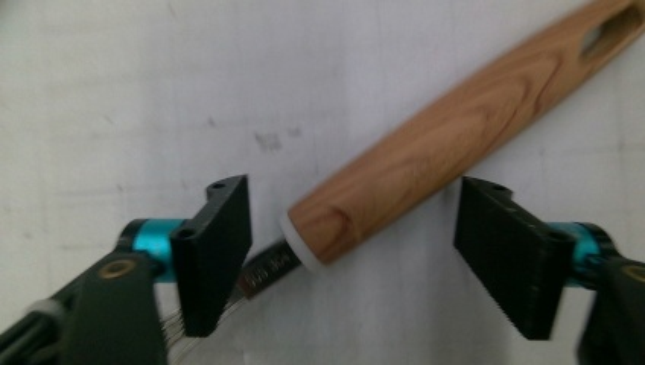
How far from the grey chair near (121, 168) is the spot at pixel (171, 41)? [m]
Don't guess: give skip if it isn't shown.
skip
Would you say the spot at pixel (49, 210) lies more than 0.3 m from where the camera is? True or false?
False
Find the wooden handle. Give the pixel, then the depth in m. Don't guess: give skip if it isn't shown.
(457, 133), 0.086 m
